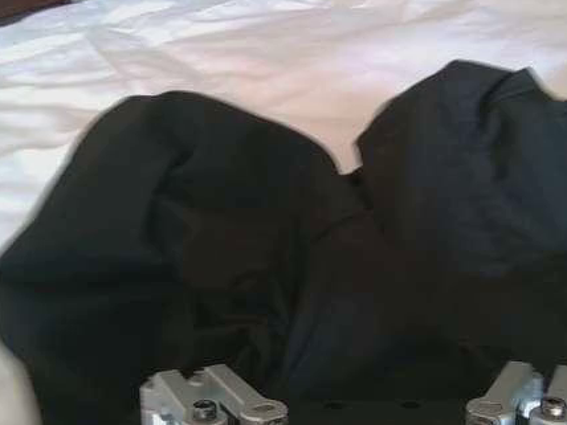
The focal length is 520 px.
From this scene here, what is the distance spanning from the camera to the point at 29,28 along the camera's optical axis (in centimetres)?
119.9

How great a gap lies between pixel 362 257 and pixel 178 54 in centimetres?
60.0

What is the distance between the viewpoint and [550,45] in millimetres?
495

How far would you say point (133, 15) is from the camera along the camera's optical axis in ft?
3.649

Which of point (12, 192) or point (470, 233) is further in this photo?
point (12, 192)

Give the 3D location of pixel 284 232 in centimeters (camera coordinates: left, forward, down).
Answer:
(-0.1, 25.1, 1.0)

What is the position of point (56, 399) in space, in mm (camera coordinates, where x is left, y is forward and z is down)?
(100, 237, 83)

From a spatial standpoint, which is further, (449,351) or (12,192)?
(12,192)

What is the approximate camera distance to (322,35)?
26.50 inches

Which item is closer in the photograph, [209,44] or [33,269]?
[33,269]

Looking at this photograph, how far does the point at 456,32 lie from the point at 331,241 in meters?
0.419

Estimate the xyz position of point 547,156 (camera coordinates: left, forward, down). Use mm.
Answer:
(-138, 261, -29)

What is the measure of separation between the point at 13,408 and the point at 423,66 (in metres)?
0.440

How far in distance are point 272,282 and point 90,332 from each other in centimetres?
8.1

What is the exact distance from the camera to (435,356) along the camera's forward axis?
8.11 inches

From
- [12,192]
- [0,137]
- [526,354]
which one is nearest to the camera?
[526,354]

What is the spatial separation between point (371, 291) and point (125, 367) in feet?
0.373

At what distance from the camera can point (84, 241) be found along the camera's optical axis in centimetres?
22.9

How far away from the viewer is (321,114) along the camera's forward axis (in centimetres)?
48.5

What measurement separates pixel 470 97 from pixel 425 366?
15.3 cm

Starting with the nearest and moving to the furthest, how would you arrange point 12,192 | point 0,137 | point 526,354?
point 526,354 → point 12,192 → point 0,137

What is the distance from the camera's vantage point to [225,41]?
2.472ft

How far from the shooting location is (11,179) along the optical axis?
1.535 feet
